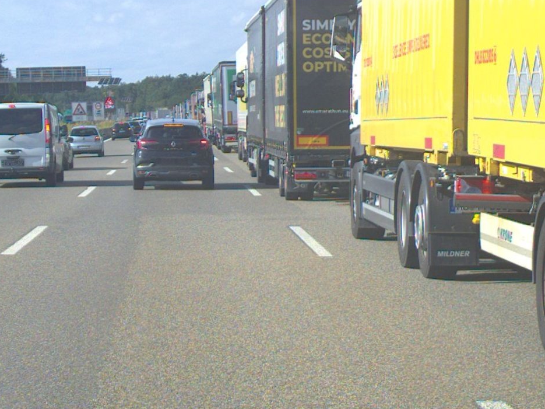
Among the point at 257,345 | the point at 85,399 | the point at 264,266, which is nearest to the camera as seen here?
the point at 85,399

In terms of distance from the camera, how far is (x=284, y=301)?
16.9m

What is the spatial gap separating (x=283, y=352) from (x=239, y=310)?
2887 mm

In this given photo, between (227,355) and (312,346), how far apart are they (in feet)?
2.56

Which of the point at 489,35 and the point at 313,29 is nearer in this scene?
the point at 489,35

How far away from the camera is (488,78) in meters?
16.5

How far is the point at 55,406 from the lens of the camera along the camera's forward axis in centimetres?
1059

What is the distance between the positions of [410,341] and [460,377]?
1947mm

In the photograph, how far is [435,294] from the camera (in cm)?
1755

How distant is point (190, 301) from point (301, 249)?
21.9ft

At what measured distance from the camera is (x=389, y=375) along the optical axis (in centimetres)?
1199

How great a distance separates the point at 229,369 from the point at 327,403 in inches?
49.1

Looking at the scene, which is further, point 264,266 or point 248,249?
point 248,249

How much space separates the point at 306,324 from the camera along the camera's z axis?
1486 centimetres

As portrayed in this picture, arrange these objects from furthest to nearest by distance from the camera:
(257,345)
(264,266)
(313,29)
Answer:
(313,29), (264,266), (257,345)

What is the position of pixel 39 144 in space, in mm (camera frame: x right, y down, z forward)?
(-5341, -1369, 45592)

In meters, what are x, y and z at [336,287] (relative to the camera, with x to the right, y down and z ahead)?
(0.58, 0.74, 18.06)

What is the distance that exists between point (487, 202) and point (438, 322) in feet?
7.01

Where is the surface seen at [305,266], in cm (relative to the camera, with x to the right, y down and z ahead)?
(33, 63, 2035)

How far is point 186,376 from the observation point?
11.9m

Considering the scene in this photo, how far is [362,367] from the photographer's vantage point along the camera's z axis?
12.4m

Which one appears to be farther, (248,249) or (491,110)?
(248,249)

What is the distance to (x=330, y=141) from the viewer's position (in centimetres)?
3534
